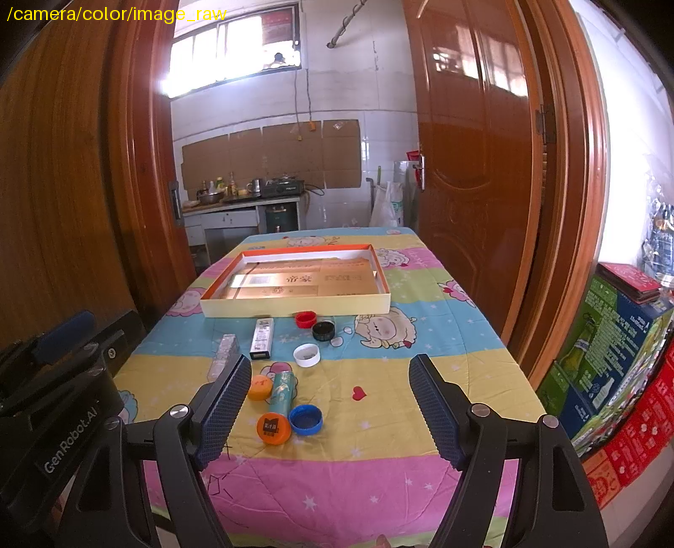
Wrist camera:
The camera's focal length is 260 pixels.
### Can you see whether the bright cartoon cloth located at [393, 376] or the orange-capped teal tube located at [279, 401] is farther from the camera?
the bright cartoon cloth

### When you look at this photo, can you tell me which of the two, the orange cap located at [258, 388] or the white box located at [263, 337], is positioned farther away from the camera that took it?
the white box

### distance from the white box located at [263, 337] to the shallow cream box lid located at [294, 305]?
about 0.07 m

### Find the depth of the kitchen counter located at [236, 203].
about 1.84 m

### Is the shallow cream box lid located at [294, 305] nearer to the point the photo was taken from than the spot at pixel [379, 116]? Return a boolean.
true

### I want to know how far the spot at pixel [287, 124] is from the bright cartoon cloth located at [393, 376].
about 2.42 m

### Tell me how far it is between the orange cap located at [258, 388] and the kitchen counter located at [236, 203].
about 1.89 m

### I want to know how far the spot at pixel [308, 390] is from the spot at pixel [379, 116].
about 2.45 m

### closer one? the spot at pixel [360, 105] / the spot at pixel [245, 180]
the spot at pixel [360, 105]

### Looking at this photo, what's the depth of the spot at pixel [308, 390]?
about 0.26 m

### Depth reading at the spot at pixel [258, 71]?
about 1.75 m

